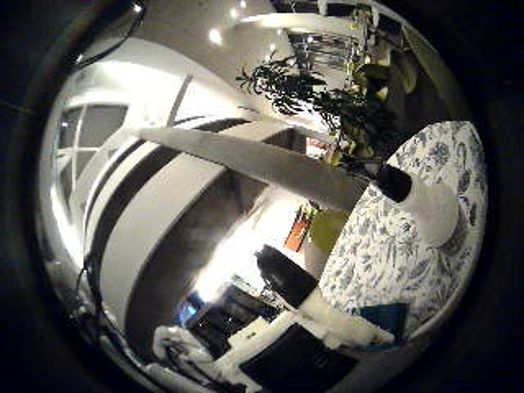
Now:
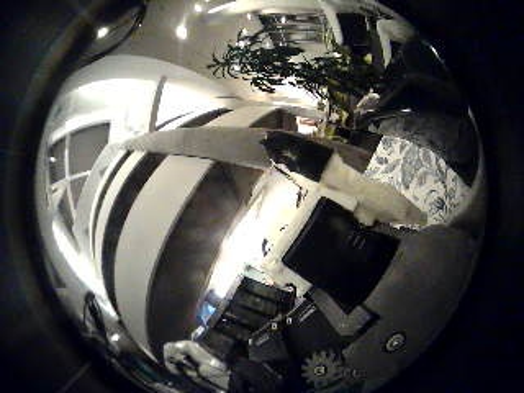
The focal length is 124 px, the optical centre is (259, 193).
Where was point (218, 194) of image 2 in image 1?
[223, 198]
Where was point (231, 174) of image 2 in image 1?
[238, 183]
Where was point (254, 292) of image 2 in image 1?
[238, 301]
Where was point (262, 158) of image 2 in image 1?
[268, 174]
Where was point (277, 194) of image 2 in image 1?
[277, 208]
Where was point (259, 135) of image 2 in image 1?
[270, 153]
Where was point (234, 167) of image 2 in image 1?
[242, 177]
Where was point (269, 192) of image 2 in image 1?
[269, 205]
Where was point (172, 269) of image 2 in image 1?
[164, 262]
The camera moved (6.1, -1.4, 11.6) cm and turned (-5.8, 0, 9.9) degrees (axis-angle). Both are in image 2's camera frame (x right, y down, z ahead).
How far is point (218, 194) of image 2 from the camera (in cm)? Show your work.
In image 1: (223, 198)
Lens distortion: small
Without the rotation = (223, 198) rotated by (5.8, 0, -9.9) degrees = (223, 192)
Parallax in x = 223 − 218 = 5 px, too small to triangulate
Depth ≈ 228.7 cm
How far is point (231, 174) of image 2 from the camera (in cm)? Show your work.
In image 1: (238, 183)
Lens distortion: small
Without the rotation = (238, 183) rotated by (5.8, 0, -9.9) degrees = (235, 174)
Parallax in x = 235 − 231 = 4 px, too small to triangulate
Depth ≈ 236.1 cm
